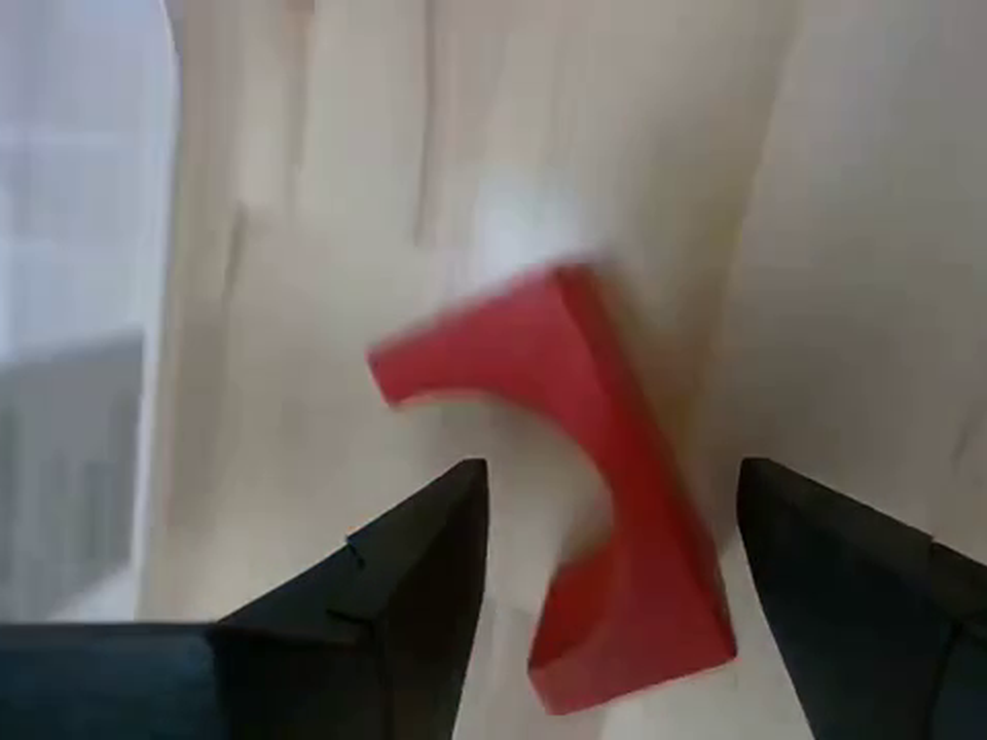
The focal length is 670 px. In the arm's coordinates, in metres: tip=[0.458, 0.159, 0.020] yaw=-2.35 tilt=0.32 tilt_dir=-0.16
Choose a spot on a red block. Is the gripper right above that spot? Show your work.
Red block: at (634, 630)
Going straight down, the gripper lands at: (612, 492)
Error right in the image ≈ 0.005 m
Error up in the image ≈ -0.013 m
Image right, in the arm's axes = (cos(yaw), sin(yaw)) = (cos(-2.35), sin(-2.35)) = (-0.703, -0.711)
Image up, in the arm's axes = (-sin(yaw), cos(yaw)) = (0.711, -0.703)
Move = error right × image right + error up × image up = 0.005 × (-0.703, -0.711) + (-0.013) × (0.711, -0.703) = (-0.013, 0.006) m
Goal = tip + move = (0.458, 0.159) + (-0.013, 0.006) = (0.445, 0.165) m
Length of the move = √((-0.013)² + 0.006²) = 0.014 m
Lined up (within 0.02 m)? 0.014 < 0.02, so yes
